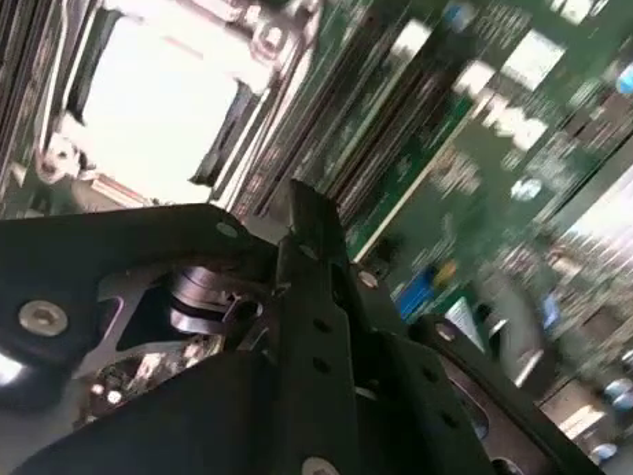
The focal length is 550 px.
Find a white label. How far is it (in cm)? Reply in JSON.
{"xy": [536, 55], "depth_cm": 16.3}
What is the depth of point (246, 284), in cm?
11.7
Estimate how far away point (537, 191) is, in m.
0.183
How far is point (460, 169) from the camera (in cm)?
18.3
